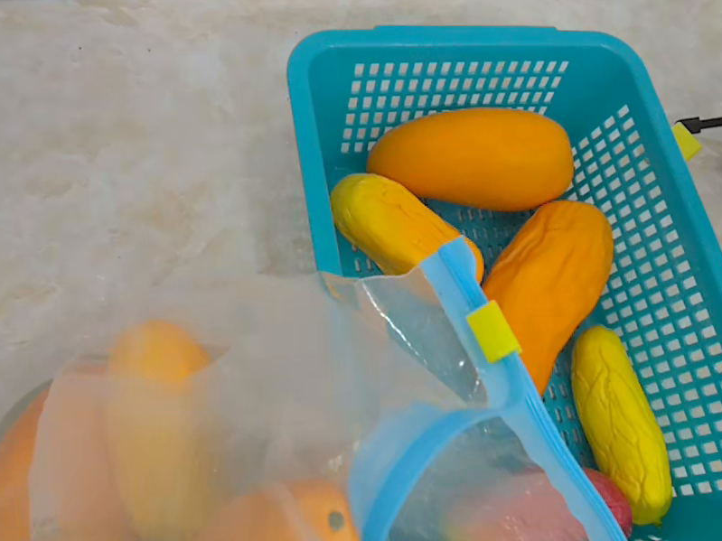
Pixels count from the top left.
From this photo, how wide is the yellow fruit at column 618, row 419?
4.4 centimeters
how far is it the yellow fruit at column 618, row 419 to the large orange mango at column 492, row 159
18.0 centimeters
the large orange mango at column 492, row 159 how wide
6.3 centimeters
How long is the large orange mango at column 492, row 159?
14.4 centimeters
